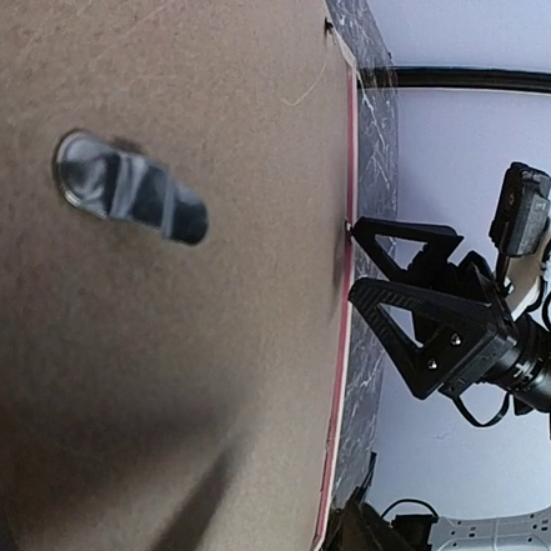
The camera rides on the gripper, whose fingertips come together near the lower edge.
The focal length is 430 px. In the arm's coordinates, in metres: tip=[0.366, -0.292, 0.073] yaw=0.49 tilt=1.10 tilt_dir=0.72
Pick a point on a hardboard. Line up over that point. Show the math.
Hardboard: at (155, 374)
Where the gripper would land: (115, 481)
Offset right in the picture: about 0.024 m
Offset up in the picture: about 0.026 m
Picture right, in the arm's axes = (cos(yaw), sin(yaw)) = (cos(0.49), sin(0.49)) = (0.882, 0.471)
Picture up, in the arm's axes = (-sin(yaw), cos(yaw)) = (-0.471, 0.882)
Move = offset right * picture right + offset up * picture up = 0.024 * (0.882, 0.471) + 0.026 * (-0.471, 0.882) = (0.009, 0.034) m
New position = tip + move = (0.366, -0.292) + (0.009, 0.034) = (0.375, -0.258) m
Distance to move = sqrt(0.009^2 + 0.034^2) = 0.035 m
Lined up to begin with (within 0.02 m)? 0.035 >= 0.02, so no
